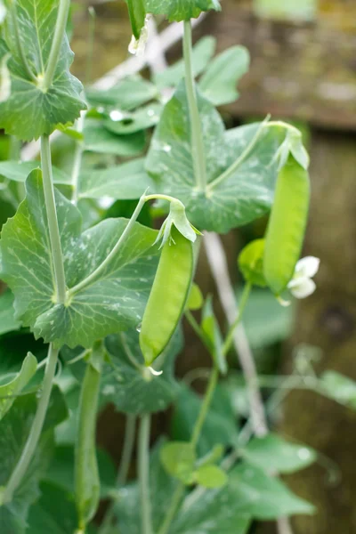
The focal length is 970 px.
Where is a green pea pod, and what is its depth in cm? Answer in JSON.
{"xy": [87, 442], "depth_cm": 44.8}
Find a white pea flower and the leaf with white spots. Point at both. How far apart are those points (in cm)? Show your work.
White pea flower: at (304, 277), depth ≈ 48.3 cm
Leaf with white spots: at (219, 157), depth ≈ 47.8 cm
Gap in the image plane ≈ 7.2 cm
Depth gap = 48.3 − 47.8 = 0.5 cm
Straight-line distance = √(gap in the image plane² + depth gap²) = √(7.2² + 0.5²) = 7.2 cm
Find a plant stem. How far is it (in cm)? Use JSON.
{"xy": [194, 111], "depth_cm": 43.8}
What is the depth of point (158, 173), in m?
0.467
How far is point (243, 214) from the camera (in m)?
0.465
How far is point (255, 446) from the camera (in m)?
0.619
